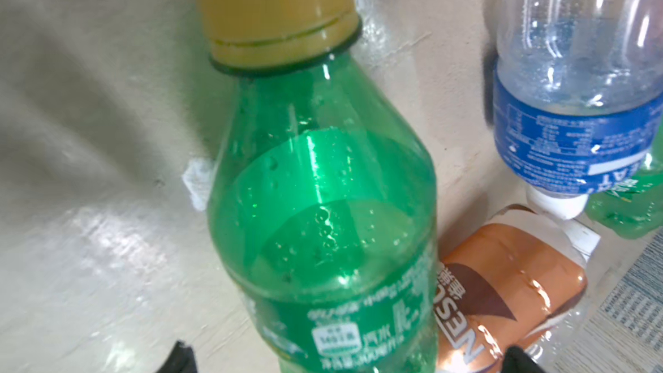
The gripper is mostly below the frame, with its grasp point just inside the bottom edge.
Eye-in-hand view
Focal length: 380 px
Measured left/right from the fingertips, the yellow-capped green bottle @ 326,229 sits 0.004 meters left.
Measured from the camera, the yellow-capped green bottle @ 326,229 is 0.079 meters away.
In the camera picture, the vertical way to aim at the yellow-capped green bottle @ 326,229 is up.
